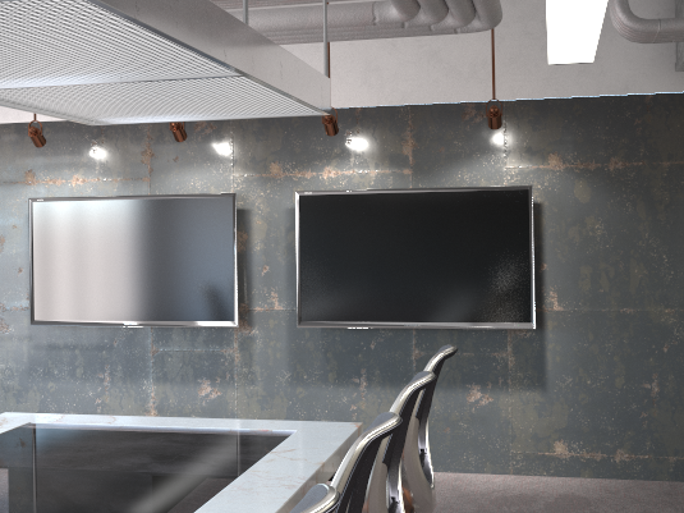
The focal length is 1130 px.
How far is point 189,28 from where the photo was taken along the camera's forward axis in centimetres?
366

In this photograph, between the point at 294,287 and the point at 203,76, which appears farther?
the point at 294,287

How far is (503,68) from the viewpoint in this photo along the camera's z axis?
7.80 meters

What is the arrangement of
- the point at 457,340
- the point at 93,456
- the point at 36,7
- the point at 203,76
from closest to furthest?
the point at 36,7
the point at 203,76
the point at 93,456
the point at 457,340

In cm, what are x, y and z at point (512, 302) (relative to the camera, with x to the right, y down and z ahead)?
(113, 30, 771)

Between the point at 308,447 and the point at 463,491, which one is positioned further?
the point at 463,491

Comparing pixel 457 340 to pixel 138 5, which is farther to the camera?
pixel 457 340

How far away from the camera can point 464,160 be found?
310 inches

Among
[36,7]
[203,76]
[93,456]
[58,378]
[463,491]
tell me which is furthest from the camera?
[58,378]

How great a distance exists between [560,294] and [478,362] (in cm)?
72

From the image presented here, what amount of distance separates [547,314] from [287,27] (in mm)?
2812

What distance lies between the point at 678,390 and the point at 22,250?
4.78m

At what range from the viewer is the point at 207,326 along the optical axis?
26.5ft

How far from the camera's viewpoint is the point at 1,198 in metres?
8.50

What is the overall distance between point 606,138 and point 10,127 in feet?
14.3

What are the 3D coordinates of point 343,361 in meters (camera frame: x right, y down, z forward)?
(0.00, 0.74, 8.05)

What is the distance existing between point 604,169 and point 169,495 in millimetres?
4584

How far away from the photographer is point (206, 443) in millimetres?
5026

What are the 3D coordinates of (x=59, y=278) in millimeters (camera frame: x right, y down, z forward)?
(-2098, 164, 8292)

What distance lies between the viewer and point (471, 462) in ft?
26.0

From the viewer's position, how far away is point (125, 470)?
446cm

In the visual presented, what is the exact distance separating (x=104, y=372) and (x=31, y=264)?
3.21ft

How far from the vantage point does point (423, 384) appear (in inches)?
157
